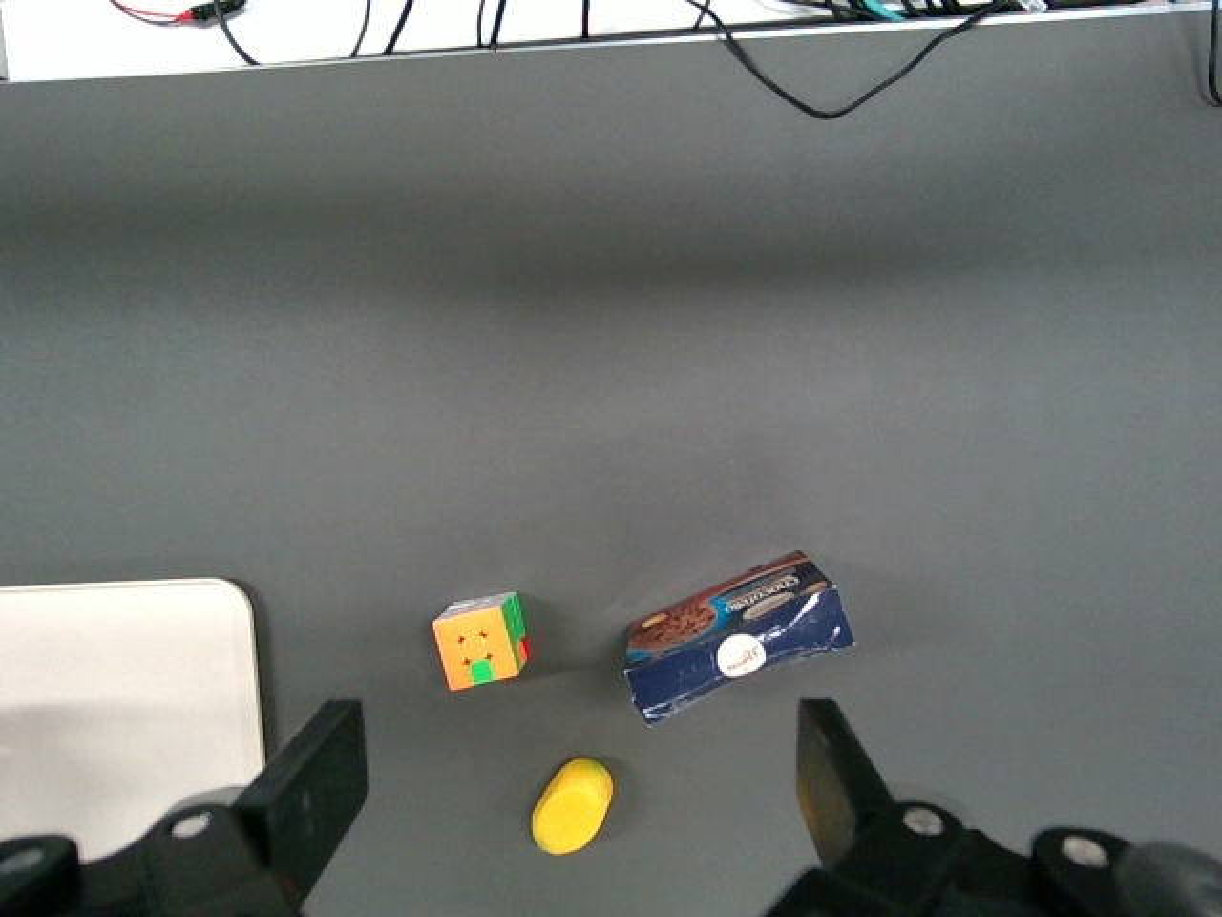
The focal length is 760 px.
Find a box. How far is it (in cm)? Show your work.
Pixel: (778, 612)
Edge pixels: (626, 676), (838, 592)
Apparent size = √((838 - 626)² + (676 - 592)²) = 228 px
Physical size ≈ 15.5 cm
Depth = focal length × physical size / apparent size = 760 × 15.5 / 228 = 51.7 cm
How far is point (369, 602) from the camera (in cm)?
63.1
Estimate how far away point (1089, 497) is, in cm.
61.3
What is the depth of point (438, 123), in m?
0.61
